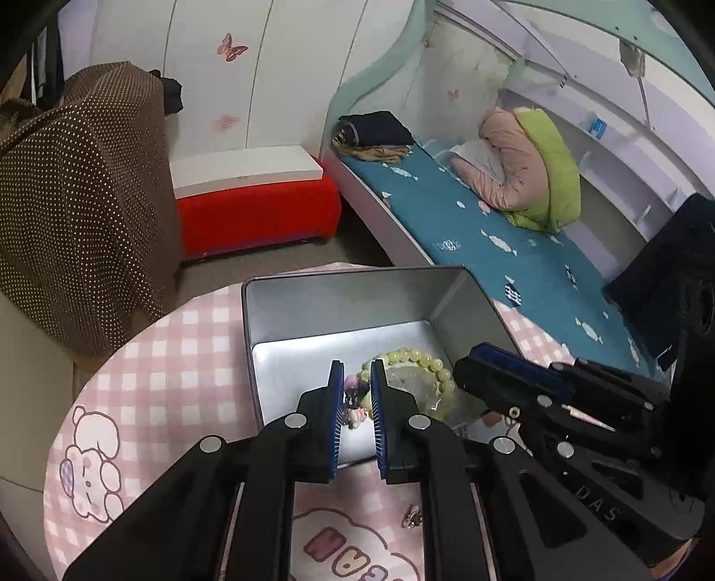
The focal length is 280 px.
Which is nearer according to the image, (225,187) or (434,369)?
(434,369)

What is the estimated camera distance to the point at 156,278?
1.863 feet

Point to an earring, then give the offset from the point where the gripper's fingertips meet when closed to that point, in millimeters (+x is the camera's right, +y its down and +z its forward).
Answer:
[414,516], offset (34, 98, -3)

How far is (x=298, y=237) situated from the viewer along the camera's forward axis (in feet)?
4.06

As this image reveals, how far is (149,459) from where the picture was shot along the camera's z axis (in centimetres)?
11.0

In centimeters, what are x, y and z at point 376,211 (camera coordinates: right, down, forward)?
(7.1, -32.8, 99.7)

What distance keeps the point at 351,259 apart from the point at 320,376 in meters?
1.19

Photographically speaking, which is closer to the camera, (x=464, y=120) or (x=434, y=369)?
(x=434, y=369)

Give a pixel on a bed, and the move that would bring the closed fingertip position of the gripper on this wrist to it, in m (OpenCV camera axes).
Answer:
(514,232), offset (0.708, -0.337, 0.952)

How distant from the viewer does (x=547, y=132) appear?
952 millimetres

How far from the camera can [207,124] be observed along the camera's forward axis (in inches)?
35.24

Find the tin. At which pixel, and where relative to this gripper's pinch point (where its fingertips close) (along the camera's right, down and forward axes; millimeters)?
[313, 304], offset (-26, -32, 29)

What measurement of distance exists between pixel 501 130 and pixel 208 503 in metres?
1.54

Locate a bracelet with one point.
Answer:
[420,361]

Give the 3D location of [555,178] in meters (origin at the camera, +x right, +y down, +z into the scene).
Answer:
(0.935, -0.574, 0.967)

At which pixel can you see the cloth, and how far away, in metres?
(148,358), 0.150 metres

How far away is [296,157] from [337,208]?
1.009ft

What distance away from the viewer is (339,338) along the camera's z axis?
200 mm

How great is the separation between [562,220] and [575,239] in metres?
0.36

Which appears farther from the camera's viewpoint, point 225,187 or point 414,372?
point 225,187

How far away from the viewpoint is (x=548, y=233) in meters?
1.23

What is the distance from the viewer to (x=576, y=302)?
880 millimetres
